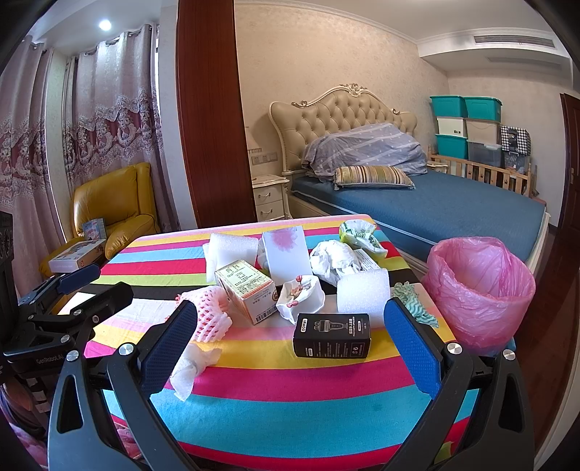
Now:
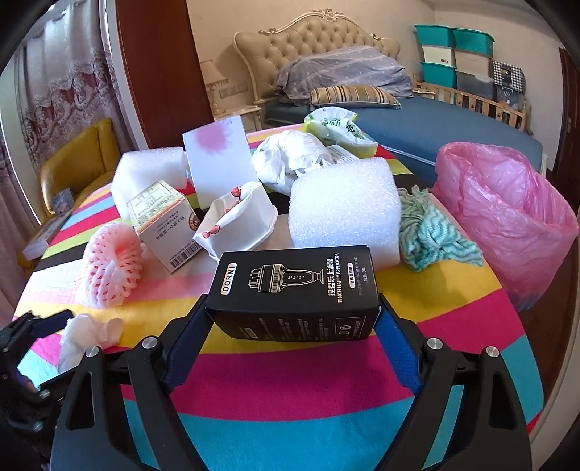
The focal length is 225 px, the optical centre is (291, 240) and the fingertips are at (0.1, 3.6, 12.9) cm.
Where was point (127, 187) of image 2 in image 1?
[215, 259]
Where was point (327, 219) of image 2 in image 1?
[356, 302]
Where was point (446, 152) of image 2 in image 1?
[434, 253]
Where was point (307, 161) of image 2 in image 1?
[344, 264]
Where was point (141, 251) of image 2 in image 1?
[229, 307]
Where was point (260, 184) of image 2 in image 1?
[316, 277]
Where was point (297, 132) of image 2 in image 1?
[338, 243]
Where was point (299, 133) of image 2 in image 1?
[340, 244]
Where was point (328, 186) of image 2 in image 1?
[356, 284]
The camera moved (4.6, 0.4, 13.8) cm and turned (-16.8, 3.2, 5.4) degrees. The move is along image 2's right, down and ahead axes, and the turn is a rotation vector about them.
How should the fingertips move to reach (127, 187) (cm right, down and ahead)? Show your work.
Same point in image 1: (215, 259)
Lens distortion: too large to triangulate
Estimated depth ≈ 20.1 cm
Right of the camera ≈ -18.8 cm
Down from the camera ≈ -6.0 cm
Offset = (right, down, depth) − fingertips = (-18.8, -6.0, 20.1) − (0.1, 3.6, 12.9) = (-18.9, -9.6, 7.2) cm
Would closing now pinch that exact spot? no
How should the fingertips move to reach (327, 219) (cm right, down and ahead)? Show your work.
Same point in image 1: (356, 302)
Lens distortion: too large to triangulate
Estimated depth ≈ 13.1 cm
Right of the camera = (x − centre x) × depth / focal length = (327 − 291) × 13.1 / 225 = 2.1 cm
Down from the camera = (y − centre y) × depth / focal length = (219 − 240) × 13.1 / 225 = -1.2 cm
Offset = (right, down, depth) − fingertips = (2.1, -1.2, 13.1) − (0.1, 3.6, 12.9) = (2.0, -4.8, 0.2) cm
Would closing now pinch that exact spot? no
